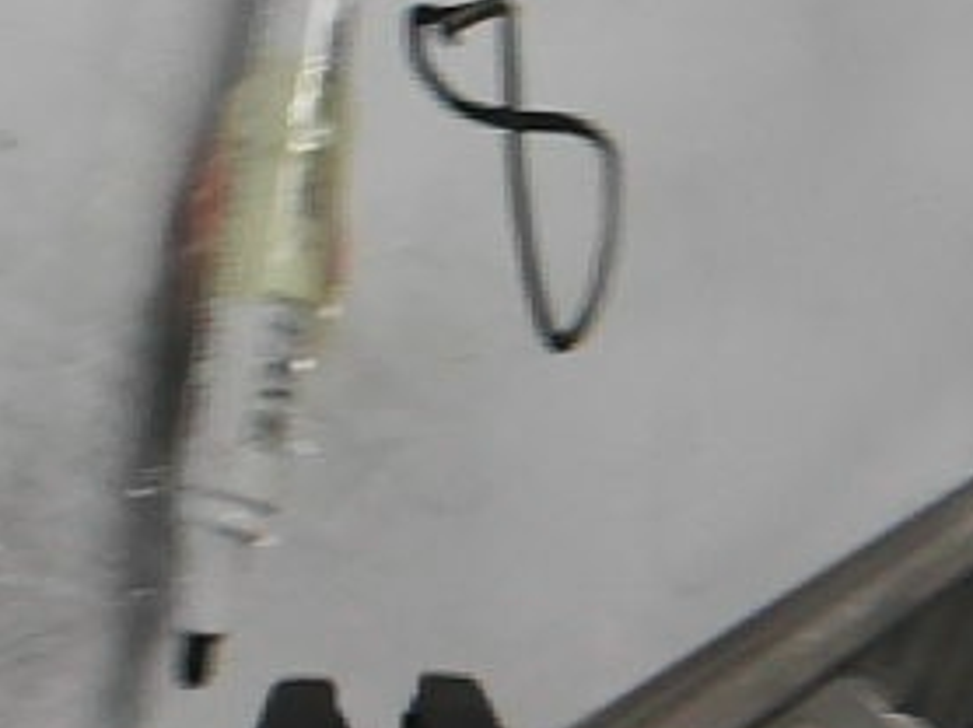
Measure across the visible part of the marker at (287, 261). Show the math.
Real size ≈ 2.1 cm
Opposite edges: (206, 251), (338, 268)
Size in the image = √((338 − 206)² + (268 − 251)²) = 133 px
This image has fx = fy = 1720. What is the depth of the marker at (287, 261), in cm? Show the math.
Distance = focal length × real size ÷ size in the image = 1720 × 2.1 ÷ 133 = 27.2 cm
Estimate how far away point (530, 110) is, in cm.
33.4
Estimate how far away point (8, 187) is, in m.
0.253
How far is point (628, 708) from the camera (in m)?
0.326
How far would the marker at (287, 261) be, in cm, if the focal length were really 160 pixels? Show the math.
Distance = focal length × real size ÷ size in the image = 160 × 2.1 ÷ 133 = 2.5 cm
